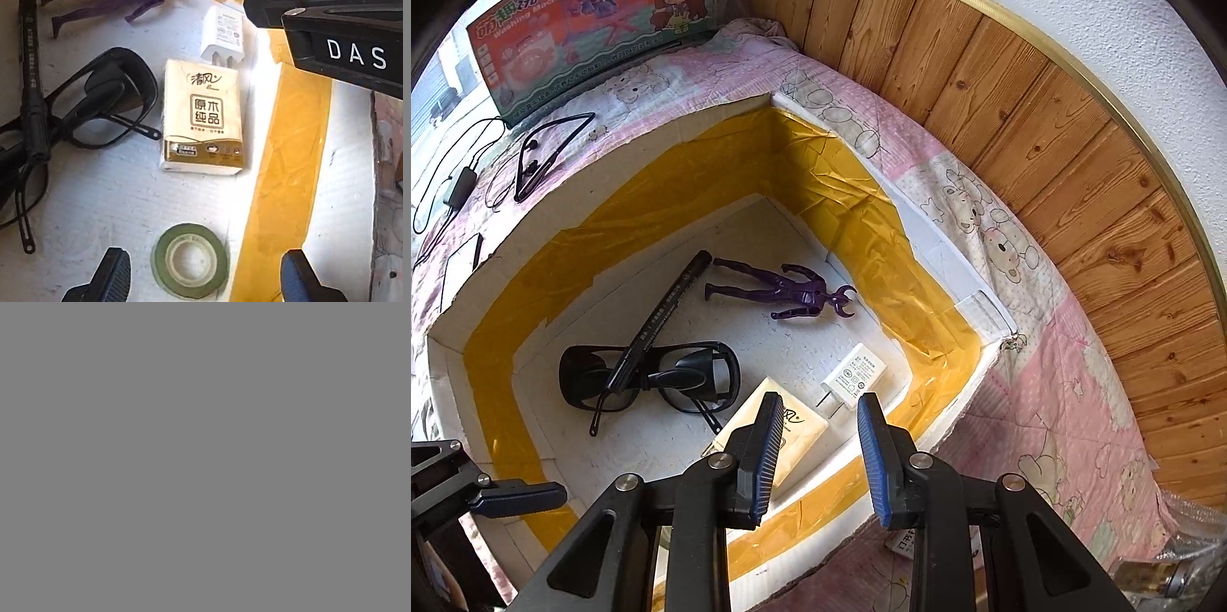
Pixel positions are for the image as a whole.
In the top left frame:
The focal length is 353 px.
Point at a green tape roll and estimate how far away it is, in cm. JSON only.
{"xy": [190, 266], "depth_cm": 21.9}
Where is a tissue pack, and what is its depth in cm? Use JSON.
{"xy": [204, 115], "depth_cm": 22.4}
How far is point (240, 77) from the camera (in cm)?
28.0
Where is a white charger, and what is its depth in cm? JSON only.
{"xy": [221, 35], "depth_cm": 25.6}
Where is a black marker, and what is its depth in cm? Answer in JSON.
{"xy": [31, 61], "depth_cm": 18.5}
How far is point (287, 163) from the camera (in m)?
0.201
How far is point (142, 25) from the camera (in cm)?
25.5
